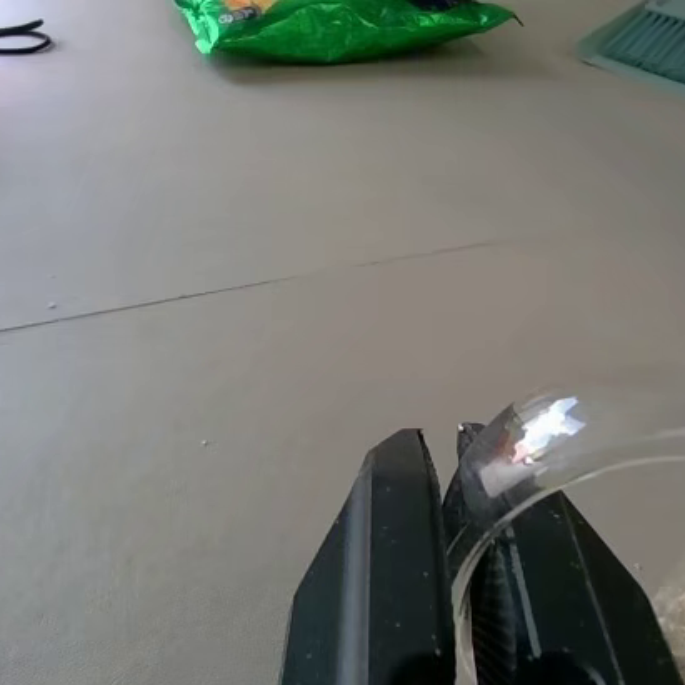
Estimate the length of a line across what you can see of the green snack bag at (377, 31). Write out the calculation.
Physical size ≈ 17.7 cm
Opposite edges: (194, 31), (484, 31)
Apparent size = 484 - 194 = 290 px
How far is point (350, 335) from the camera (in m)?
0.205
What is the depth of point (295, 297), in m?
0.216
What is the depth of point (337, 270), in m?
0.229
